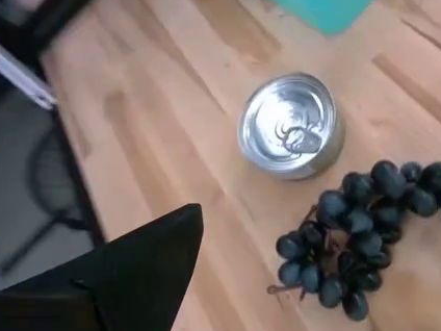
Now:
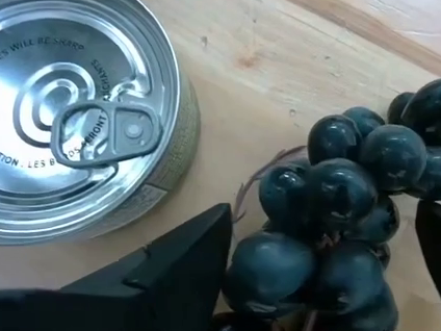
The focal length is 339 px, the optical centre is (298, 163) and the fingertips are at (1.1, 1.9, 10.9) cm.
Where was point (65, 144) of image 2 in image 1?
[287, 140]
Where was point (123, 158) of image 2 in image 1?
[304, 152]
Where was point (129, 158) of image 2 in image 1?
[306, 152]
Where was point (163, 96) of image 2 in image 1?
[326, 132]
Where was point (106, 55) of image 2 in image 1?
[312, 109]
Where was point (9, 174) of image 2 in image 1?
[267, 146]
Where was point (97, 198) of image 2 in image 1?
[290, 163]
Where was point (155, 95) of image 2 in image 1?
[324, 130]
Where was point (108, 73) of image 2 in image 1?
[310, 117]
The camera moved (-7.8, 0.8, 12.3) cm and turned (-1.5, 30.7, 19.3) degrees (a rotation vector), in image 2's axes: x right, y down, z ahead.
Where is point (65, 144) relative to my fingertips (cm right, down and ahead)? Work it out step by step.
Match in image 1: (287, 140)
Lens distortion: small
With the camera's turn undone = (287, 140) rotated by (1.5, -30.7, -19.3) degrees = (74, 167)
Shift in y = 167 − 144 = 23 px
Pixels from centre = 167 − 163 = 4 px
Depth = (focal length × move down − pixels from centre × move ahead) ÷ shift = (339 × 0.8 − 4 × 12.3) ÷ 23 = (271.2 − 49.2) ÷ 23 = 222 ÷ 23 = 9.7 cm
Right of the camera = (x − centre x) × depth ÷ focal length = (65 − 298) × 9.7 ÷ 339 = -6.7 cm
Down from the camera = (y − centre y) × depth ÷ focal length = (144 − 163) × 9.7 ÷ 339 = -0.5 cm
Offset = (right, down, depth) − fingertips = (-6.7, -0.5, 9.7) − (1.1, 1.9, 10.9) = (-7.8, -2.4, -1.2) cm
Between the fingers? no
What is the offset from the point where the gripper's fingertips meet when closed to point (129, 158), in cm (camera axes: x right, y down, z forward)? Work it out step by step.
Match in image 1: (306, 152)
Lens distortion: small, but the parallax is too slight for a reliable depth
Depth by eye ≈ 10.0 cm
Right of the camera = (x − centre x) × depth ÷ focal length = (129 − 298) × 10.0 ÷ 339 = -5.0 cm
Down from the camera = (y − centre y) × depth ÷ focal length = (158 − 163) × 10.0 ÷ 339 = -0.1 cm
Offset = (right, down, depth) − fingertips = (-5.0, -0.1, 10.0) − (1.1, 1.9, 10.9) = (-6.1, -2.0, -0.9) cm
Between the fingers? no
